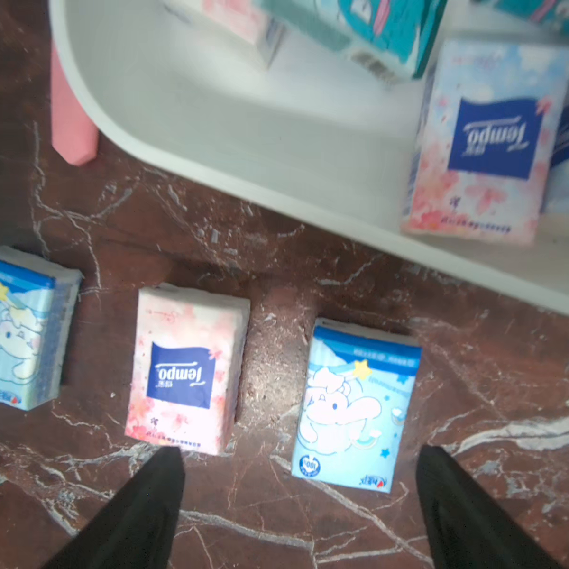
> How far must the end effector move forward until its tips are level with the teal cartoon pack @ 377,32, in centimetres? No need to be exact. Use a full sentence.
Counting only the direction the gripper points, the teal cartoon pack @ 377,32 is ahead of the jaw tips by 9 cm.
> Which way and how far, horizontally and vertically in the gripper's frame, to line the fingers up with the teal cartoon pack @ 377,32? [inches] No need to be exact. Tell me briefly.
Go 1 in to the right and 4 in up.
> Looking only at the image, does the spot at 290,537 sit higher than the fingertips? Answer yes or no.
No.
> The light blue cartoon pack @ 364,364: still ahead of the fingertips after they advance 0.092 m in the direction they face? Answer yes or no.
No
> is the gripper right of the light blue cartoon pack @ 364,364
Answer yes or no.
No
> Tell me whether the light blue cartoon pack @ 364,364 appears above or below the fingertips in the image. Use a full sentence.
The light blue cartoon pack @ 364,364 appears above the fingertips in the image.
